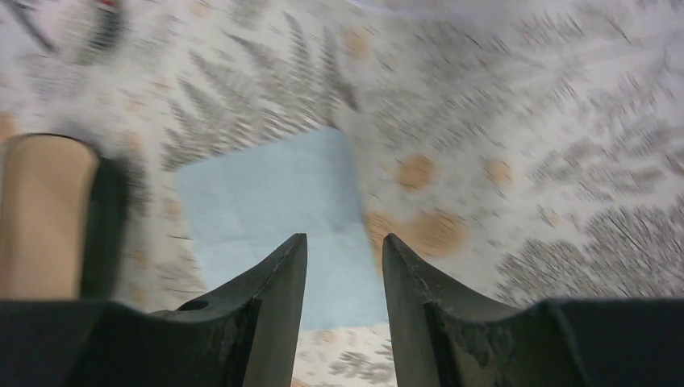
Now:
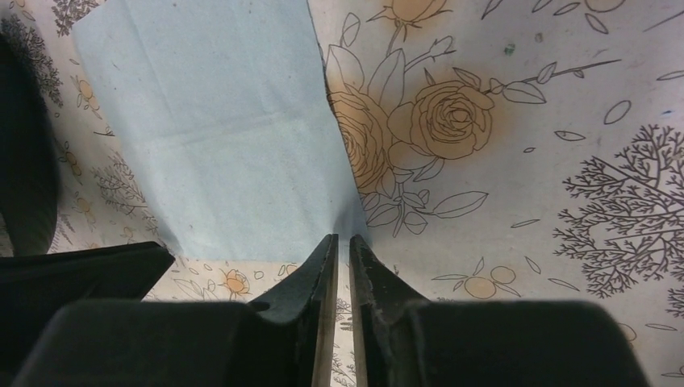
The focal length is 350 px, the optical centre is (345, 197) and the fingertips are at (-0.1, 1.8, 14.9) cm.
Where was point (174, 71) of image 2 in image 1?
[255, 200]
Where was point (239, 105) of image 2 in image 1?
[300, 222]
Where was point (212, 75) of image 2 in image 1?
[283, 204]
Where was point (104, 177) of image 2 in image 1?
[167, 270]
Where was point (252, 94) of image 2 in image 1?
[310, 216]
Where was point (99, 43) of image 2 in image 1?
[198, 179]
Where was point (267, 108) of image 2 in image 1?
[320, 224]
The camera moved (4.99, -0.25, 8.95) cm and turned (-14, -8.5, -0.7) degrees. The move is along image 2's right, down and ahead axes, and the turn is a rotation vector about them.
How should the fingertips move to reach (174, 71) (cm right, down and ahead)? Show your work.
Same point in image 1: (255, 200)
Lens distortion: small
Without the rotation = (255, 200) rotated by (14, 8.5, 0.7) degrees = (308, 113)
Parallax in x = 308 - 174 = 134 px
Pixels from centre = 308 - 345 = -37 px
Depth = (focal length * move right - pixels from centre * move ahead) / parallax = (350 * 4.99 - (-37) * 8.95) / 134 = (1746.5 - (-331.15)) / 134 = 2077.65 / 134 = 15.5 cm
Right of the camera = (x - centre x) * depth / focal length = (174 - 345) * 15.5 / 350 = -7.6 cm
Down from the camera = (y - centre y) * depth / focal length = (71 - 197) * 15.5 / 350 = -5.6 cm
From the fingertips = (right, down, depth) - fingertips = (-7.6, -5.6, 15.5) - (-0.1, 1.8, 14.9) = (-7.5, -7.4, 0.6) cm
If I closed now, would that point be between the fingertips? no
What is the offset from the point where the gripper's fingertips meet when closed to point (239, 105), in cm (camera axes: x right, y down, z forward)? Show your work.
Same point in image 1: (300, 222)
Lens distortion: small
Without the rotation = (300, 222) rotated by (14, 8.5, 0.7) degrees = (352, 136)
Parallax in x = 352 - 239 = 113 px
Pixels from centre = 352 - 345 = 7 px
Depth = (focal length * move right - pixels from centre * move ahead) / parallax = (350 * 4.99 - 7 * 8.95) / 113 = (1746.5 - 62.65) / 113 = 1683.85 / 113 = 14.9 cm
Right of the camera = (x - centre x) * depth / focal length = (239 - 345) * 14.9 / 350 = -4.5 cm
Down from the camera = (y - centre y) * depth / focal length = (105 - 197) * 14.9 / 350 = -3.9 cm
From the fingertips = (right, down, depth) - fingertips = (-4.5, -3.9, 14.9) - (-0.1, 1.8, 14.9) = (-4.4, -5.7, 0.0) cm
If I closed now, would that point be between the fingertips? no
